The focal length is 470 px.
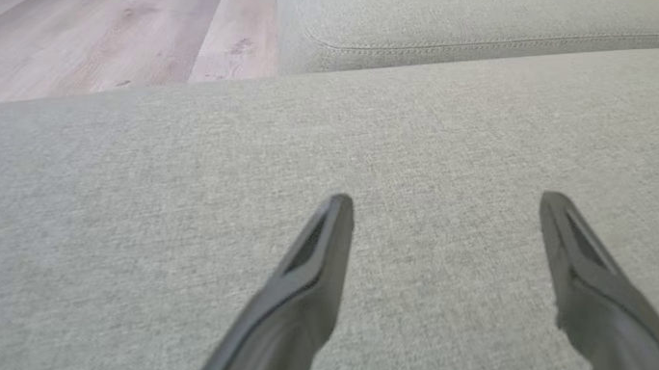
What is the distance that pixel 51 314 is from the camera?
16.0cm

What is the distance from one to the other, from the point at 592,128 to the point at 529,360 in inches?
5.64

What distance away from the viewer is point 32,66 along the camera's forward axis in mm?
1428

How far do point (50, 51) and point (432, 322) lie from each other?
1661 millimetres

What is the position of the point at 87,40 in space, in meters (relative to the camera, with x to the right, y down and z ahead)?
(-0.710, -0.435, 1.586)

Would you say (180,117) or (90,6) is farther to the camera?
(90,6)

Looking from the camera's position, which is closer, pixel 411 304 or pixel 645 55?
pixel 411 304

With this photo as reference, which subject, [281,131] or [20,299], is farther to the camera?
[281,131]

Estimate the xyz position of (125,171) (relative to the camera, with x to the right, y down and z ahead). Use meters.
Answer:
(-0.084, -0.006, 0.223)

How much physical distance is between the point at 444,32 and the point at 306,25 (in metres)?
0.161

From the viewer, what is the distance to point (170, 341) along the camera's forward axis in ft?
0.479

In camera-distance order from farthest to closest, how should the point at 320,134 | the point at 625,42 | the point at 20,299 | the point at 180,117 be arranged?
1. the point at 625,42
2. the point at 180,117
3. the point at 320,134
4. the point at 20,299

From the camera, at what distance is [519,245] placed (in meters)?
0.156

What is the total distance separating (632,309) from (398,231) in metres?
0.110

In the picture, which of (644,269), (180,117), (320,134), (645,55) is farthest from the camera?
(645,55)

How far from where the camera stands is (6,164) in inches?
9.48

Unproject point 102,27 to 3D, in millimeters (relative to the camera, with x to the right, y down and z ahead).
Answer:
(-715, -511, 1694)

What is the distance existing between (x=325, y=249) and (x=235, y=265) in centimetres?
8.7

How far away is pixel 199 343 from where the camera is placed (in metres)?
0.144

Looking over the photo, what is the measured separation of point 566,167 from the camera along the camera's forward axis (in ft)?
0.623

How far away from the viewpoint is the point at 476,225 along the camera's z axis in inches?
6.57

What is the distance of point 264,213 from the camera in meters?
0.187

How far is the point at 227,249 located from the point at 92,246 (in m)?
0.047
